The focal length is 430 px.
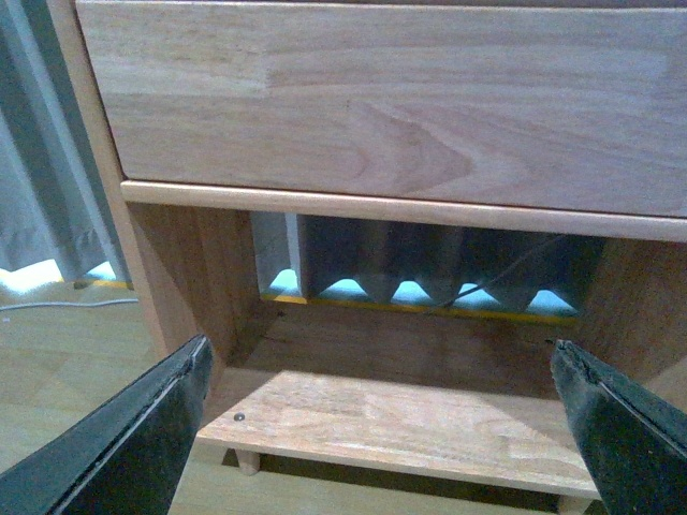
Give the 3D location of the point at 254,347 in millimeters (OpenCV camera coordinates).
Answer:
(-143, 136, 698)

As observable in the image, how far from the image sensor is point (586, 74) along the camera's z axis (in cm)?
26.9

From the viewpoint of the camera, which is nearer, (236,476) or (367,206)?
(367,206)

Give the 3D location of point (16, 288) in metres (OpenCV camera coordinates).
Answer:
(-0.791, 0.059, 1.029)

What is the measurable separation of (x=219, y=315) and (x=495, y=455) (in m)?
0.410

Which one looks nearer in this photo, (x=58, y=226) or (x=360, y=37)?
(x=360, y=37)

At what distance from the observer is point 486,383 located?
2.087ft

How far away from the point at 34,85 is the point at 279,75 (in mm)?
718

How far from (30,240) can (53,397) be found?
0.411 meters

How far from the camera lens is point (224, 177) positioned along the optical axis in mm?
345

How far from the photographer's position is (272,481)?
64.1cm

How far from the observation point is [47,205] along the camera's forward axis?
34.97 inches

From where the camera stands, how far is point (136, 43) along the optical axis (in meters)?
0.301

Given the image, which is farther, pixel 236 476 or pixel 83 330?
pixel 83 330

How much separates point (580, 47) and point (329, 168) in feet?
0.594

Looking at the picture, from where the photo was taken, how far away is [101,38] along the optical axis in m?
0.303

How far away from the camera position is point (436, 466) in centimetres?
51.8
